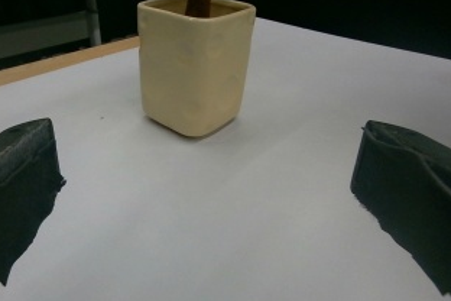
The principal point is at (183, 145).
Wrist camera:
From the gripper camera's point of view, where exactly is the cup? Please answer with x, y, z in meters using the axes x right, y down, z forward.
0.010, -0.066, 0.248

